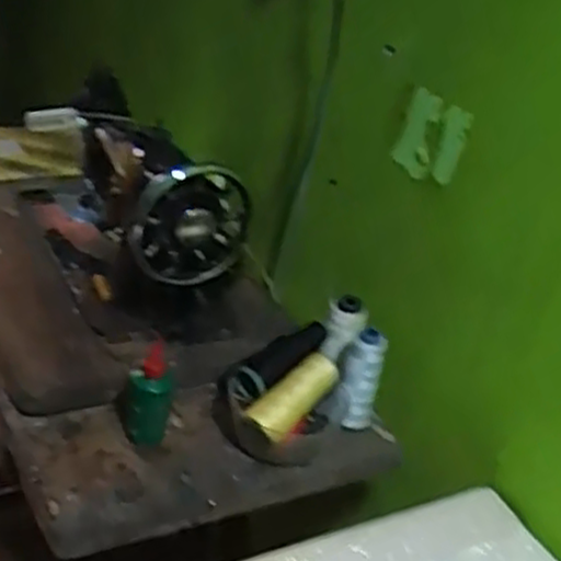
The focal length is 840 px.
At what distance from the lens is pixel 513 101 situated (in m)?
0.89

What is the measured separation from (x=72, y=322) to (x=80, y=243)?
0.15 m

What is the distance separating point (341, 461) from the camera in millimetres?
862

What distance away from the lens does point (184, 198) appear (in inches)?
33.48

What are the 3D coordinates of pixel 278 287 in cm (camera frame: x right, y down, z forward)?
(-0.3, 1.0, 114.2)

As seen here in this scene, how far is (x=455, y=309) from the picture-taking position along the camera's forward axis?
39.23 inches

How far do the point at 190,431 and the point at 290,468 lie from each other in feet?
0.38

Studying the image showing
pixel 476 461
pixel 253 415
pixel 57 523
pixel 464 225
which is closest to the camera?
pixel 57 523

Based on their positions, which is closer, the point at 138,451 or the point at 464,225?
the point at 138,451

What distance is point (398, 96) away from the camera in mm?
922

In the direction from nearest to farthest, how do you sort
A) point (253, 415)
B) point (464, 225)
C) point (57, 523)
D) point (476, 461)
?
point (57, 523) → point (253, 415) → point (476, 461) → point (464, 225)

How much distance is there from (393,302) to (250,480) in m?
0.36

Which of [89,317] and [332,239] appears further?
[332,239]

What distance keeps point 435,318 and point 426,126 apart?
0.852 ft

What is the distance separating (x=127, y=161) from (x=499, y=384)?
0.47 metres

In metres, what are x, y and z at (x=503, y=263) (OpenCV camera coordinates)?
(0.230, -0.016, 0.907)

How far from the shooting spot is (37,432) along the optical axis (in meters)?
0.82

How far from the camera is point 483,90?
89.8cm

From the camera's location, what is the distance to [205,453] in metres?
0.87

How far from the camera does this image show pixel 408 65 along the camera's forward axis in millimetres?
904

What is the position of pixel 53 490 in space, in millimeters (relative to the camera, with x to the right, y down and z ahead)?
(-211, 195, 754)

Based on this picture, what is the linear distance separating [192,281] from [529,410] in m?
0.37

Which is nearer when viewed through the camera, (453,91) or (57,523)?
(57,523)
